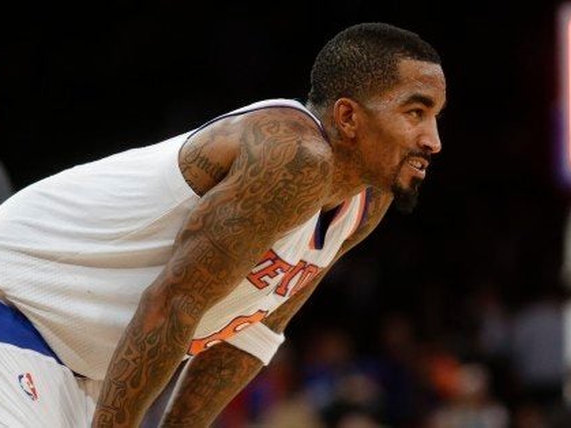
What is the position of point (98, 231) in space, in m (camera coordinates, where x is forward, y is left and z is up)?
(6.99, 0.44, -0.04)

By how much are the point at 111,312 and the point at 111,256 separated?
0.13 meters

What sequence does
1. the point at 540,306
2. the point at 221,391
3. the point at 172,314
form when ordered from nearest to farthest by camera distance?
the point at 172,314 < the point at 221,391 < the point at 540,306

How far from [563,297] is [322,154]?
18417 mm

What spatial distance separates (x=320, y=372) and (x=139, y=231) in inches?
577

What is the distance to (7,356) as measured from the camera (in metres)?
7.02

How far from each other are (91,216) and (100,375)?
442mm

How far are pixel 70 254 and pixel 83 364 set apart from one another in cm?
31

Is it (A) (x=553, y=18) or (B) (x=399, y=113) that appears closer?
(B) (x=399, y=113)

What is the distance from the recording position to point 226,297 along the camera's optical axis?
709 centimetres

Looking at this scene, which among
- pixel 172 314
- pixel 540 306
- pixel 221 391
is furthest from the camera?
pixel 540 306

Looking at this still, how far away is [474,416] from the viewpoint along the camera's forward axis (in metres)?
20.2

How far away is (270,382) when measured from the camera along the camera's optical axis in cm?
2067

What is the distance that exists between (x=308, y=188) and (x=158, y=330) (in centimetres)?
46

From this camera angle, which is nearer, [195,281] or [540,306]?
[195,281]

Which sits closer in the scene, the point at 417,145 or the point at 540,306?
the point at 417,145

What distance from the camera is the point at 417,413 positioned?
2128 cm

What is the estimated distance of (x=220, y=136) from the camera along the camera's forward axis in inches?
264

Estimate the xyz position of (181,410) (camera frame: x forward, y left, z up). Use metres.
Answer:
(7.89, 0.27, -0.52)

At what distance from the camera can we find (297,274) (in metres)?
7.40

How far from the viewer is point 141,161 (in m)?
7.09

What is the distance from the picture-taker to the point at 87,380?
7335mm

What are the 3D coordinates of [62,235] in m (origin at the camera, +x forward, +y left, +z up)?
(7.06, 0.53, -0.05)
